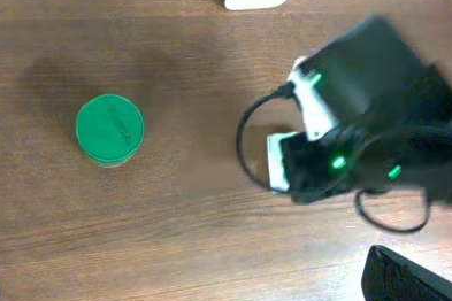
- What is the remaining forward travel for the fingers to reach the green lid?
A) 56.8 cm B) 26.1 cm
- B
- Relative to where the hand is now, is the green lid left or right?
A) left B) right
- A
